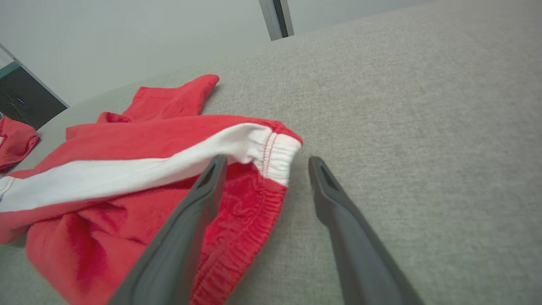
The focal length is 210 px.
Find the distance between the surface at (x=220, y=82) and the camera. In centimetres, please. approximately 25.9 cm
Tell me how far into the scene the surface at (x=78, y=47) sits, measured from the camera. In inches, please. approximately 27.3 in
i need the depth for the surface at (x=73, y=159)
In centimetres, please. approximately 14.8 cm
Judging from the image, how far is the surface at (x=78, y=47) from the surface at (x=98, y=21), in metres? approximately 0.154 m
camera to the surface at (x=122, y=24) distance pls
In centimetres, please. approximately 62.2 cm
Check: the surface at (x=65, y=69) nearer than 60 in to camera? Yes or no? yes
